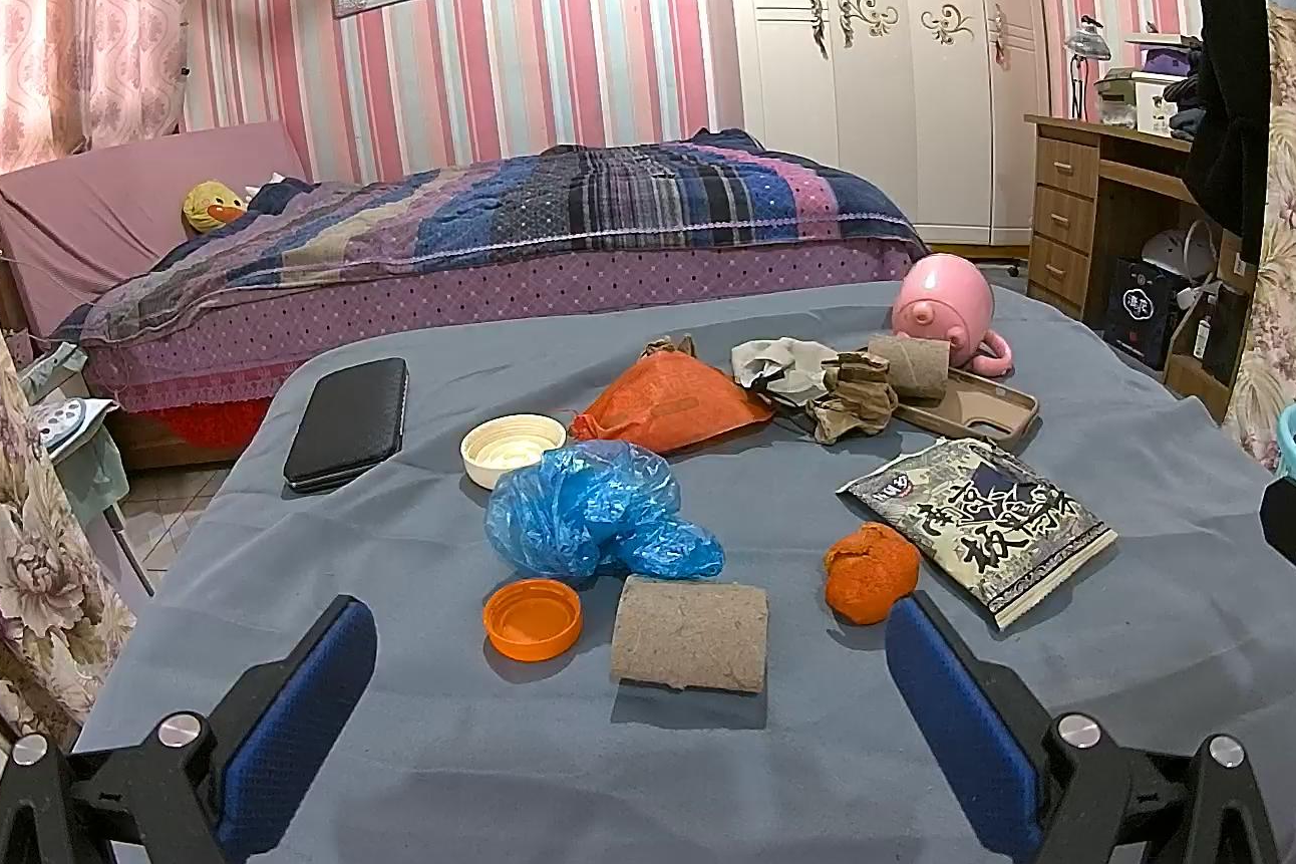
Which is the wider of the two in real life, the blue plastic bag seen at (596, 507) or the orange lid?
=> the blue plastic bag
If the black phone stays put, which way does the orange ball go to reach it, right or left?
=> left
The black phone is fixed in place; which horizontal direction should the blue plastic bag seen at (596, 507) be shifted to reach it?
=> left
Judging by the photo, is the orange ball more to the left or more to the right than the orange lid?
=> right
To drag the orange ball across to the black phone, does it go up or down in the image?
=> up
Quick one: is the orange ball closer to the lens than the black phone, or farther?
=> closer
depth relative to the camera, the black phone vs the orange lid: farther or closer?
=> farther
In camera depth, does carrying the black phone to the blue plastic bag seen at (596, 507) take it farther from the lens or closer to the lens?
=> closer
